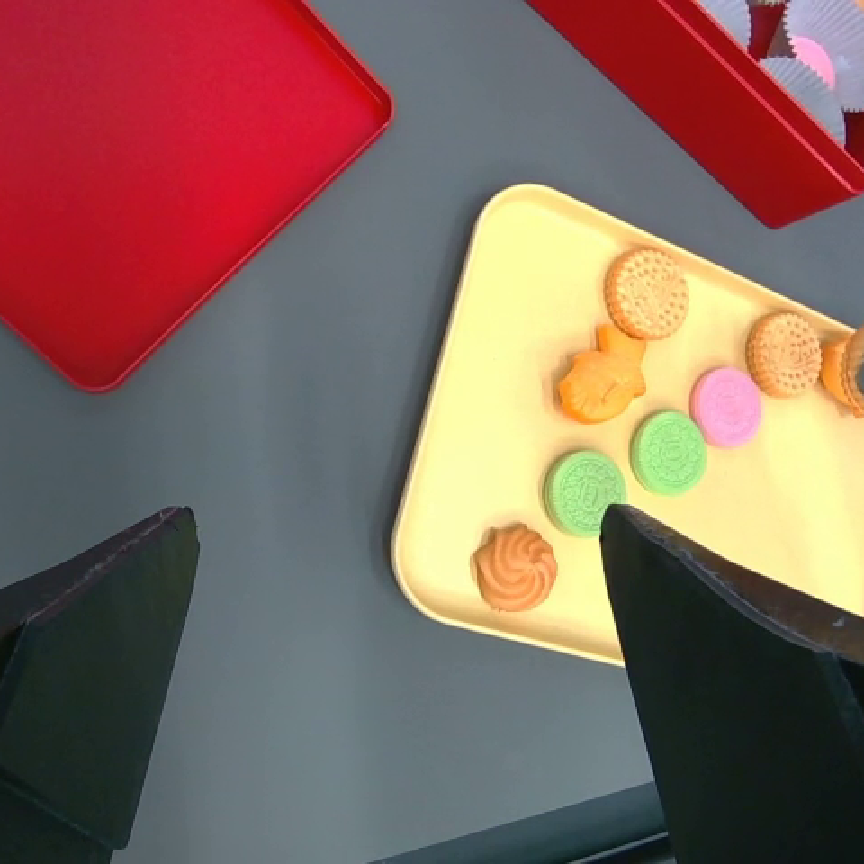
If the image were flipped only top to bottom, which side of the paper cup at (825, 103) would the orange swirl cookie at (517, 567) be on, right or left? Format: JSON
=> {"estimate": "left"}
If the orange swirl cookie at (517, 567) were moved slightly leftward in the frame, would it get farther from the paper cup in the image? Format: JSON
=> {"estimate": "yes"}
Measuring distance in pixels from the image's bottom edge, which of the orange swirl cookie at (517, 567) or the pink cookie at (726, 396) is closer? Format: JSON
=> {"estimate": "the orange swirl cookie"}
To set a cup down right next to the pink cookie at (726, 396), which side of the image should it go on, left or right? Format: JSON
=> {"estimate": "right"}
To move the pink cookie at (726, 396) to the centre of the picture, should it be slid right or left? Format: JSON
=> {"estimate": "left"}
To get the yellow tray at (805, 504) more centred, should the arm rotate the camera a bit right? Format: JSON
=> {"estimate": "yes"}
